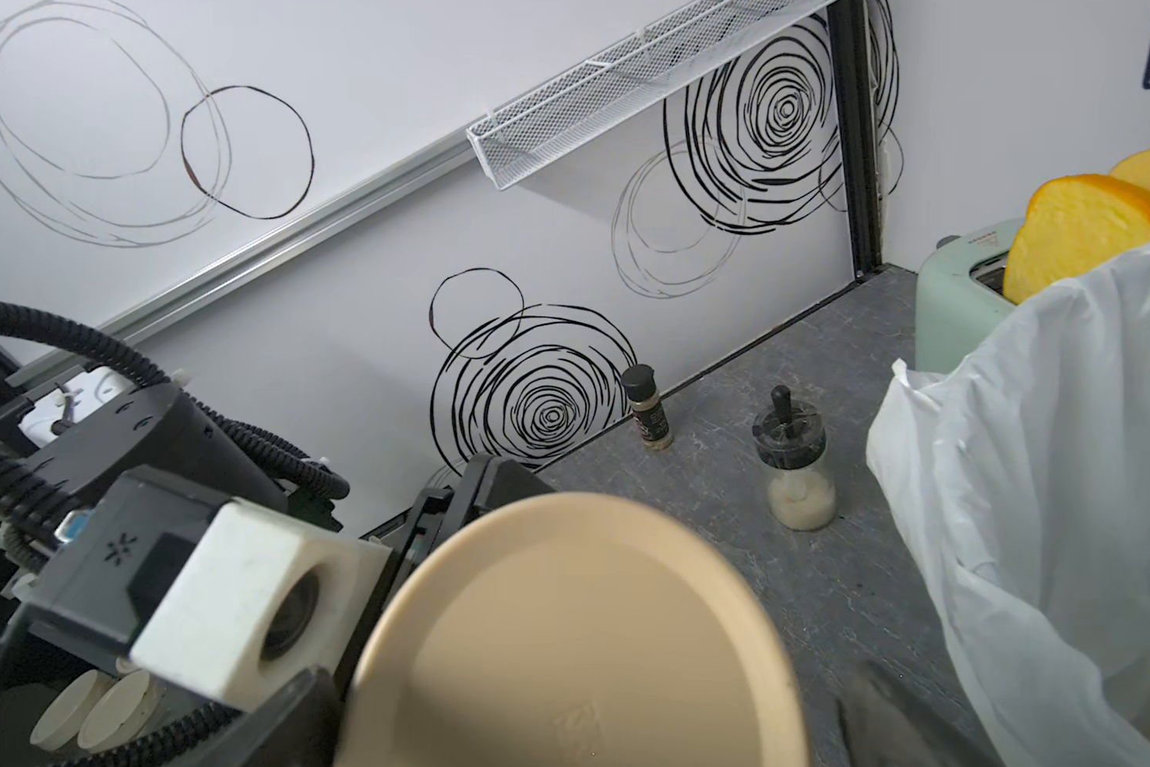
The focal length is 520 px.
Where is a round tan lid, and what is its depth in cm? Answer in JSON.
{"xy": [573, 704], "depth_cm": 8.9}
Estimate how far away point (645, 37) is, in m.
0.571
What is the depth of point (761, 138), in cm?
69.7
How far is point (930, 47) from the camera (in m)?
0.598
